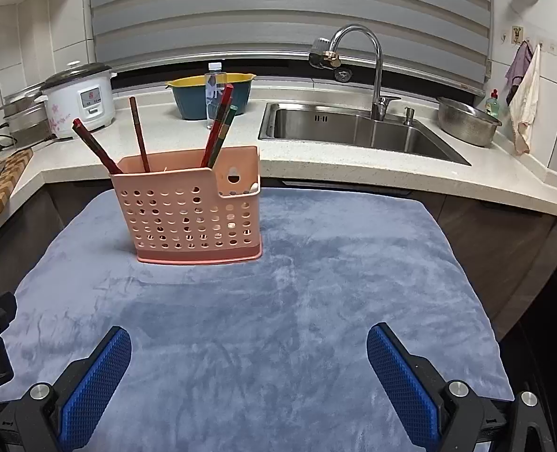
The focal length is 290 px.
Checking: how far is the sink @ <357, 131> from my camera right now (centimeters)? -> approximately 101.9 cm
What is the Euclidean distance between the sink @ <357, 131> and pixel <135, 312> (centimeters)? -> approximately 96.0 cm
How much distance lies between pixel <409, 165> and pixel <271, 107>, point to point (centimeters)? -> approximately 55.4 cm
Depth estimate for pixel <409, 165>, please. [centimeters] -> approximately 60.2 cm
